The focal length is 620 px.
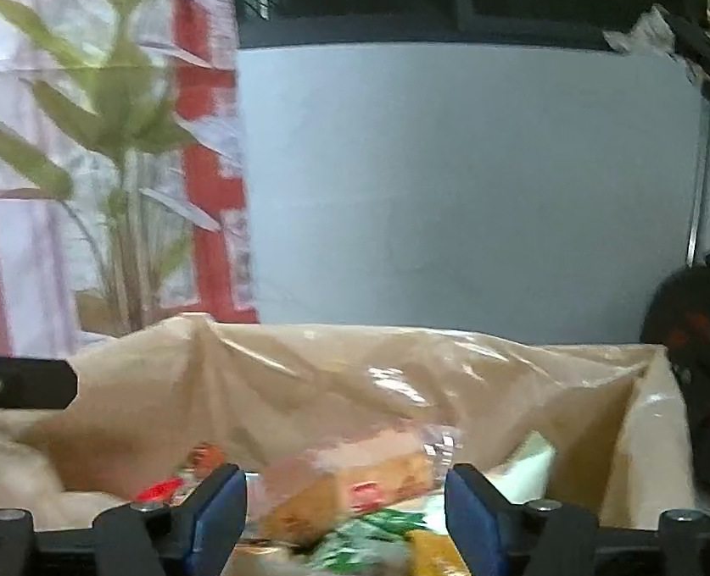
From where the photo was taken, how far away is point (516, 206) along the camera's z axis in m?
1.310

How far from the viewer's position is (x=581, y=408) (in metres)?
0.297

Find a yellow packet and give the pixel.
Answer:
(436, 559)

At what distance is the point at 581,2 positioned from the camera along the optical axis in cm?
138.2

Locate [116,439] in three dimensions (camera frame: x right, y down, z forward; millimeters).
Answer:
(-137, 86, 337)

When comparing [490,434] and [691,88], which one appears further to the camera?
[691,88]

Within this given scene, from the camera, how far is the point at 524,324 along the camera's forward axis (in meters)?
1.372

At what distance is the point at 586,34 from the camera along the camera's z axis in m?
1.365

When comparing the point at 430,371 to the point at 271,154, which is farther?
the point at 271,154

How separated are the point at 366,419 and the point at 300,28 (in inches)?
40.62

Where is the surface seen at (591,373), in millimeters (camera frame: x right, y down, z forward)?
(118, 42, 297)

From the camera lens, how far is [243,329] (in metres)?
0.391

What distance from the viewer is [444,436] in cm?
33.1

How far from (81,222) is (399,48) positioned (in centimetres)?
75.1

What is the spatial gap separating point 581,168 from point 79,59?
107.3 centimetres

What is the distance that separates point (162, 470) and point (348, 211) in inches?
34.85

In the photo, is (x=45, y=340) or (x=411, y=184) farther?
(x=411, y=184)

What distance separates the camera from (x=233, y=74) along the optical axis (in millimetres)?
830
